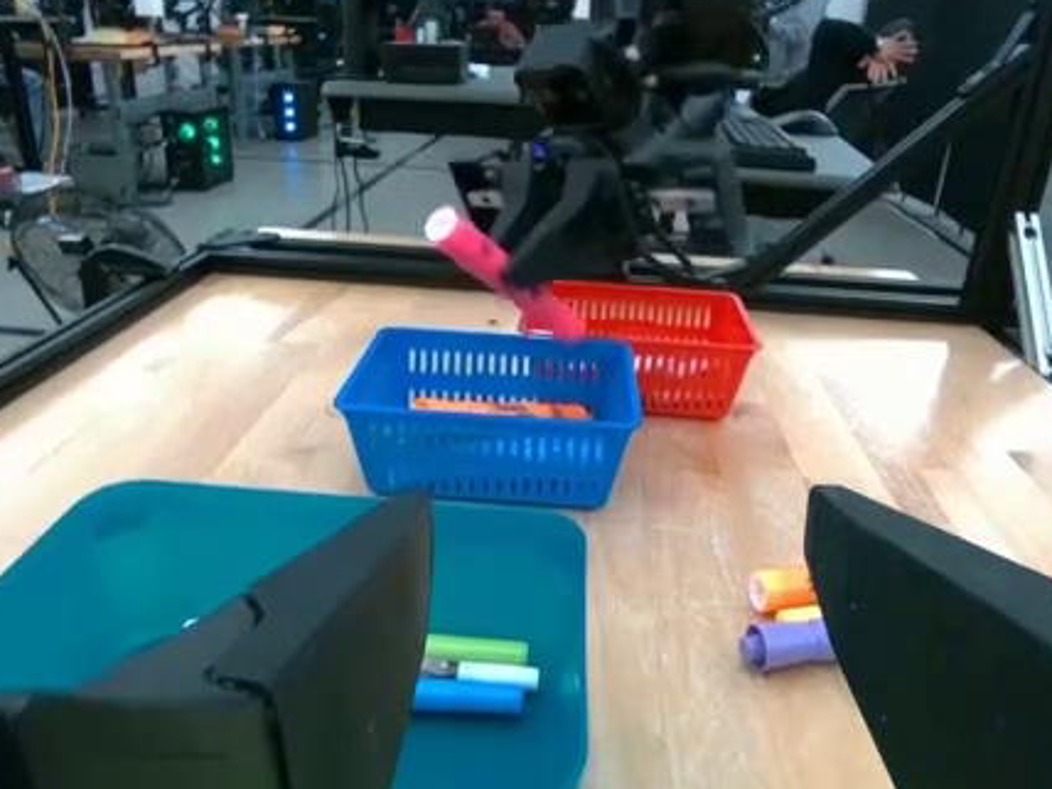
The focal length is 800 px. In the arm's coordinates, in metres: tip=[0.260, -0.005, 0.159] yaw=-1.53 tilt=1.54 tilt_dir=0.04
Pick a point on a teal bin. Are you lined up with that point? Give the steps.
Teal bin: pixel (168, 571)
Going straight down, the gripper lands: below the picture
Error right in the picture ~ -0.147 m
Error up in the picture ~ 0.161 m
Picture right, in the arm's axes = (cos(yaw), sin(yaw)) = (cos(-1.53), sin(-1.53)) = (0.041, -0.999)
Picture up, in the arm's axes = (-sin(yaw), cos(yaw)) = (0.999, 0.041)
Move = error right * picture right + error up * picture up = -0.147 * (0.041, -0.999) + 0.161 * (0.999, 0.041) = (0.155, 0.153) m
Target = tip + move = (0.260, -0.005) + (0.155, 0.153) = (0.415, 0.148) m
Distance to move = sqrt(0.155**2 + 0.153**2) = 0.218 m
Lined up (within 0.02 m)? 0.218 >= 0.02, so no
